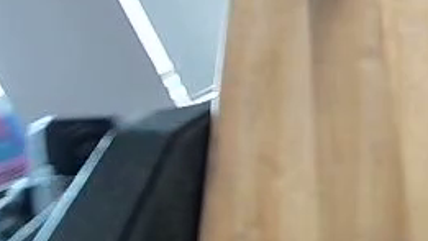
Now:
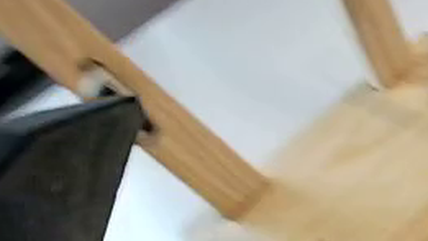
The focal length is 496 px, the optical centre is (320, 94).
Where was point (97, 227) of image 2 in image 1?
on the gripper
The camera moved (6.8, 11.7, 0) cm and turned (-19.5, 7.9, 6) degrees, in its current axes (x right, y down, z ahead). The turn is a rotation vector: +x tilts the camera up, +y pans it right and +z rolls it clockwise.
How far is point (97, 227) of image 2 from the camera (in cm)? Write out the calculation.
Match in image 1: it moves with the camera, so can't triangulate
Estimated depth ≈ 8.2 cm
